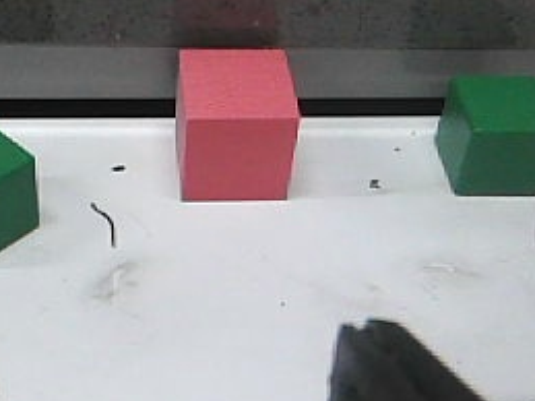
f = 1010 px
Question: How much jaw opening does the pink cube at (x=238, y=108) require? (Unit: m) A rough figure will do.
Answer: 0.06 meters

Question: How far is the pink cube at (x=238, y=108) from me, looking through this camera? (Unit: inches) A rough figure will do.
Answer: 20 inches

